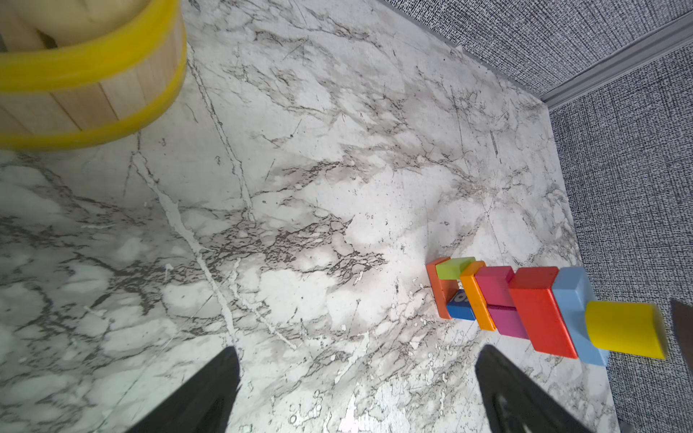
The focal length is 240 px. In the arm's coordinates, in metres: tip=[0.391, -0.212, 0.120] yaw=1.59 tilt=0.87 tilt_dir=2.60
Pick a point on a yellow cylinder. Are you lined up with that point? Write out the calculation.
Yellow cylinder: pixel (624, 329)
Going straight down, the gripper lands at: (276, 325)
Gap right in the image ≈ 0.173 m
Gap up in the image ≈ 0.001 m
Image right, in the arm's axes = (cos(yaw), sin(yaw)) = (cos(1.59), sin(1.59)) = (-0.019, 1.000)
Image up, in the arm's axes = (-sin(yaw), cos(yaw)) = (-1.000, -0.019)
Move = gap right × image right + gap up × image up = 0.173 × (-0.019, 1.000) + 0.001 × (-1.000, -0.019) = (-0.004, 0.173) m
Goal = tip + move = (0.391, -0.212) + (-0.004, 0.173) = (0.387, -0.039) m
Length of the move = √((-0.004)² + 0.173²) = 0.173 m
Lined up (within 0.02 m)? 0.173 ≥ 0.02, so no
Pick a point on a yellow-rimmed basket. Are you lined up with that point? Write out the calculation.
Yellow-rimmed basket: pixel (94, 63)
Going straight down, the gripper lands at: (276, 325)
Gap right in the image ≈ -0.106 m
Gap up in the image ≈ 0.120 m
Image right, in the arm's axes = (cos(yaw), sin(yaw)) = (cos(1.59), sin(1.59)) = (-0.019, 1.000)
Image up, in the arm's axes = (-sin(yaw), cos(yaw)) = (-1.000, -0.019)
Move = gap right × image right + gap up × image up = -0.106 × (-0.019, 1.000) + 0.120 × (-1.000, -0.019) = (-0.118, -0.108) m
Goal = tip + move = (0.391, -0.212) + (-0.118, -0.108) = (0.273, -0.320) m
Length of the move = √((-0.118)² + (-0.108)²) = 0.160 m
Lined up (within 0.02 m)? 0.160 ≥ 0.02, so no
